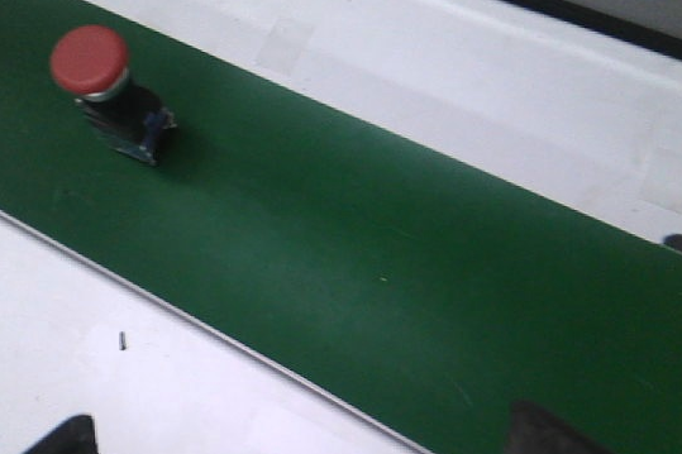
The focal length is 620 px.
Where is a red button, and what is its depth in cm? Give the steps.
Location: (89, 60)
Edges: (51, 60), (127, 60)
Span in pixels = 127 − 51 = 76 px
True span ≈ 3.2 cm
Depth = focal length × true span / span in pixels = 620 × 3.2 / 76 = 26.1 cm
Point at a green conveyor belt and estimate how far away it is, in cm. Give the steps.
Location: (423, 287)
Edges: (261, 352), (359, 121)
Span in pixels = √((359 − 261)² + (352 − 121)²) = 251 px
True span ≈ 14.4 cm
Depth = focal length × true span / span in pixels = 620 × 14.4 / 251 = 35.6 cm
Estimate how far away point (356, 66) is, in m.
0.453
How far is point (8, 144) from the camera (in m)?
0.388
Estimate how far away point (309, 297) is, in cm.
33.4
